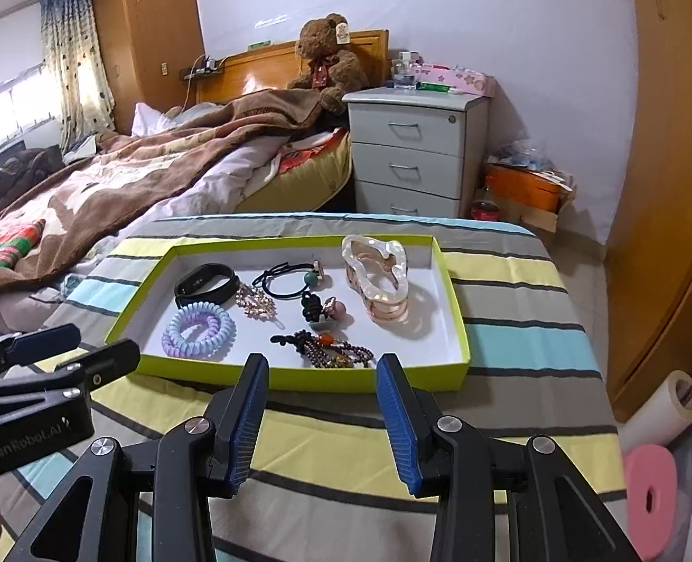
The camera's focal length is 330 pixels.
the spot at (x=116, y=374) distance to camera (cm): 13
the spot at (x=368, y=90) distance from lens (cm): 103
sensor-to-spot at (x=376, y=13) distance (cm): 109
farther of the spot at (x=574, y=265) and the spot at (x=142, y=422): spot at (x=574, y=265)
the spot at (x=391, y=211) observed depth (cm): 111
